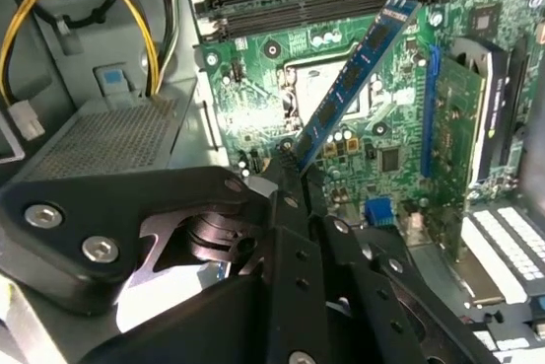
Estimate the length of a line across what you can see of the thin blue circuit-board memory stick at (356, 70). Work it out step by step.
True span: about 6.9 cm
Opposite edges: (296, 155), (407, 0)
Span in the image = sqrt((407 - 296)^2 + (155 - 0)^2) = 191 px
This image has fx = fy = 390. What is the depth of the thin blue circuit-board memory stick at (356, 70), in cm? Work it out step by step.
Depth = focal length * true span / span in the image = 390 * 6.9 / 191 = 14.1 cm
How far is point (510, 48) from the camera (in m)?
0.277
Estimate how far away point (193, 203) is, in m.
0.099
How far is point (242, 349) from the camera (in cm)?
6.9
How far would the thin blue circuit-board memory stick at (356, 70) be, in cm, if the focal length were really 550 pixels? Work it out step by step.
Depth = focal length * true span / span in the image = 550 * 6.9 / 191 = 19.9 cm
